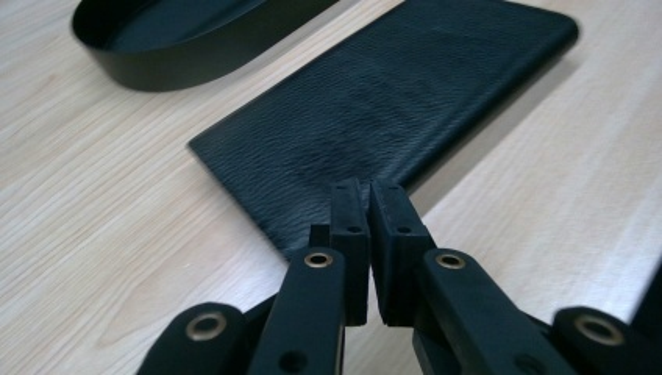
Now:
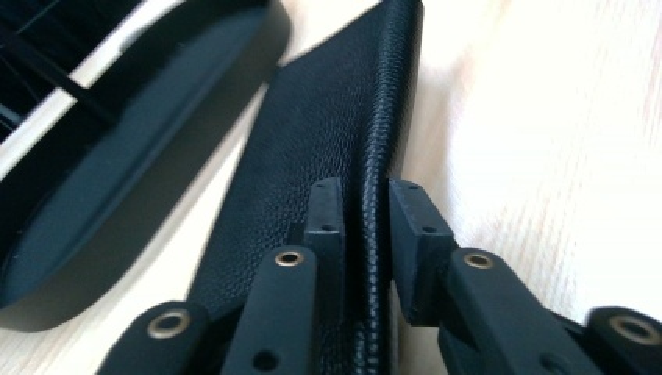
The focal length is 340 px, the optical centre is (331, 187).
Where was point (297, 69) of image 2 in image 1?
out of view
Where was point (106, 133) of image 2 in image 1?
out of view
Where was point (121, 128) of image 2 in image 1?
out of view
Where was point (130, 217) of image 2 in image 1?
[257, 25]
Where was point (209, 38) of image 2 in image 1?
out of view
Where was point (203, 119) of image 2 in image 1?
out of view
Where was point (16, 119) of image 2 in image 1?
out of view
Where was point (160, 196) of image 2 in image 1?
[280, 21]
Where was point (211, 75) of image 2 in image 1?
out of view
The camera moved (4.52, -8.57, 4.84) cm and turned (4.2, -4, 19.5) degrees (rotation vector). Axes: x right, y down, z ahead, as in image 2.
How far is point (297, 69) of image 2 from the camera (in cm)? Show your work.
Same point in image 1: out of view, so can't triangulate
Depth ≈ 19.7 cm
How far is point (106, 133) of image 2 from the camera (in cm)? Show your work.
Same point in image 1: out of view, so can't triangulate
Depth ≈ 28.9 cm
